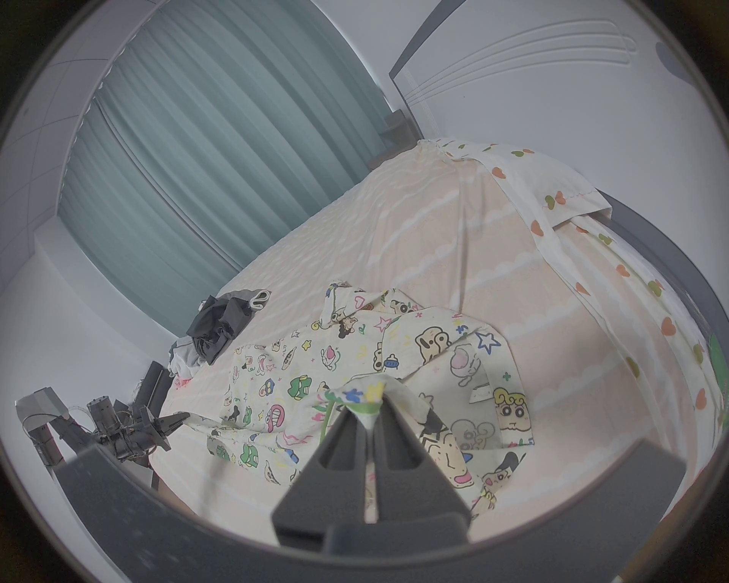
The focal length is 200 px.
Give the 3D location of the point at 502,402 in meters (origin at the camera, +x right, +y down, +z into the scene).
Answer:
(0.135, 0.108, 0.150)

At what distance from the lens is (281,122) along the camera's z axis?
101.7 centimetres

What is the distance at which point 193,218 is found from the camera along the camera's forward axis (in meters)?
1.263

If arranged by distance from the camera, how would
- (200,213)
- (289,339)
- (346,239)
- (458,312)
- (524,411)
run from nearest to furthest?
(524,411)
(458,312)
(289,339)
(346,239)
(200,213)

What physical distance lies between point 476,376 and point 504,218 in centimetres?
21.7

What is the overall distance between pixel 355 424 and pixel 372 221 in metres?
0.421

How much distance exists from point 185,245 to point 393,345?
6.686 feet

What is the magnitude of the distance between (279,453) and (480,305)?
13.10 inches

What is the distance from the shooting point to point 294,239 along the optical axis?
42.16 inches

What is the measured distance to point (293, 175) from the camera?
1.259 meters

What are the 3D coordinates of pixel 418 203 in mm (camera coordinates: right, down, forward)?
(94, -151, 314)

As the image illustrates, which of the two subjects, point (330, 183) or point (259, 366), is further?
point (330, 183)

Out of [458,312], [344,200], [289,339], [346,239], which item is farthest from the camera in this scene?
[344,200]

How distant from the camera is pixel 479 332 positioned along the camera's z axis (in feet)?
0.613

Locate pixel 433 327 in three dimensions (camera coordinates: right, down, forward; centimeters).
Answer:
(7.9, 4.1, 21.1)

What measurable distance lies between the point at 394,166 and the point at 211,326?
2.950 feet

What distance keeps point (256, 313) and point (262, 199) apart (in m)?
1.081

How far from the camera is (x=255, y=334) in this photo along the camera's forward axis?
568 millimetres

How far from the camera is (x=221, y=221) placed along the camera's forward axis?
1.342 metres

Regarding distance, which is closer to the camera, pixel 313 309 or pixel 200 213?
pixel 313 309

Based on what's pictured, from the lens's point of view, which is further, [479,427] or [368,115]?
[368,115]

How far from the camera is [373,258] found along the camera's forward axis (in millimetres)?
354

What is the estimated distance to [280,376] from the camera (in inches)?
13.68
